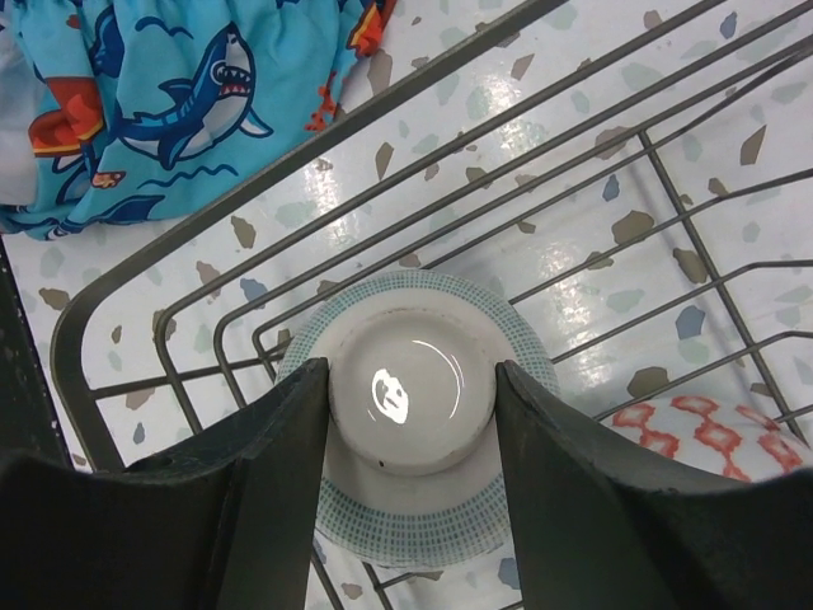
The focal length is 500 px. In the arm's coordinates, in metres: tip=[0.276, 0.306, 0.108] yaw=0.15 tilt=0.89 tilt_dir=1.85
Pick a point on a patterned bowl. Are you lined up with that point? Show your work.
Patterned bowl: at (419, 511)
Where the gripper would land, going straight down: (411, 372)
Gap right in the picture ≈ 0.004 m
Gap up in the picture ≈ -0.037 m
Picture right, in the arm's axes = (cos(yaw), sin(yaw)) = (cos(0.15), sin(0.15)) = (0.989, 0.149)
Picture up, in the arm's axes = (-sin(yaw), cos(yaw)) = (-0.149, 0.989)
Move = gap right · picture right + gap up · picture up = 0.004 · (0.989, 0.149) + (-0.037) · (-0.149, 0.989) = (0.009, -0.036) m
Goal = tip + move = (0.276, 0.306) + (0.009, -0.036) = (0.285, 0.270) m
Length of the move = √(0.009² + (-0.036)²) = 0.037 m
Lined up (within 0.02 m)? 0.037 ≥ 0.02, so no
